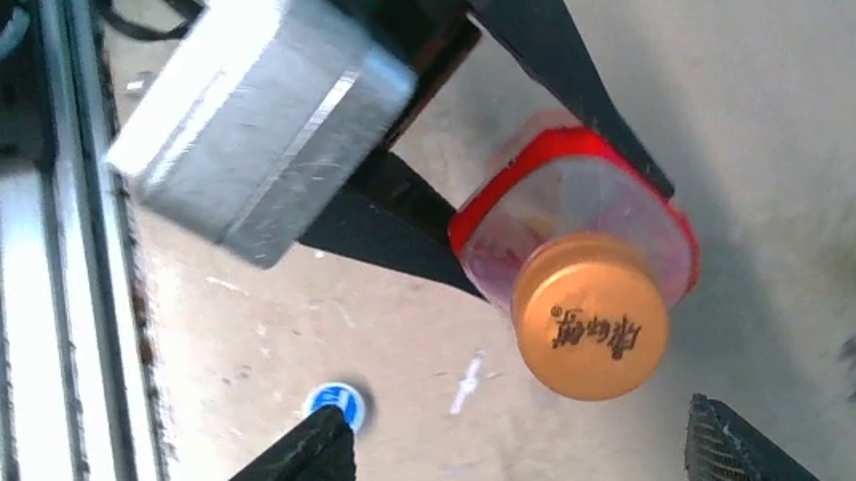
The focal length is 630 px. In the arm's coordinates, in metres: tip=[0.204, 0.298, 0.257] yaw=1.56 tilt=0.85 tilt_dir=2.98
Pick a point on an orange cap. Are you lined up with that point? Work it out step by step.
Orange cap: pixel (591, 317)
Spot straight below the gripper: (442, 449)
Offset right in the image: about 0.016 m
Offset up in the image: about 0.021 m
Image right, in the arm's axes = (cos(yaw), sin(yaw)) = (cos(1.56), sin(1.56)) = (0.011, 1.000)
Image up, in the arm's axes = (-sin(yaw), cos(yaw)) = (-1.000, 0.011)
Move = offset right * image right + offset up * image up = 0.016 * (0.011, 1.000) + 0.021 * (-1.000, 0.011) = (-0.021, 0.016) m
Target = tip + move = (0.204, 0.298) + (-0.021, 0.016) = (0.183, 0.314) m
Length of the move = sqrt((-0.021)^2 + 0.016^2) = 0.026 m
Lined up (within 0.02 m)? 0.026 >= 0.02, so no
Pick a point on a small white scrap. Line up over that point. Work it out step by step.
Small white scrap: pixel (467, 385)
Spot straight below the gripper: (442, 449)
Offset right in the image: about 0.013 m
Offset up in the image: about 0.033 m
Image right, in the arm's axes = (cos(yaw), sin(yaw)) = (cos(1.56), sin(1.56)) = (0.011, 1.000)
Image up, in the arm's axes = (-sin(yaw), cos(yaw)) = (-1.000, 0.011)
Move = offset right * image right + offset up * image up = 0.013 * (0.011, 1.000) + 0.033 * (-1.000, 0.011) = (-0.033, 0.013) m
Target = tip + move = (0.204, 0.298) + (-0.033, 0.013) = (0.171, 0.311) m
Length of the move = sqrt((-0.033)^2 + 0.013^2) = 0.035 m
Already lined up (within 0.02 m)? 0.035 >= 0.02, so no
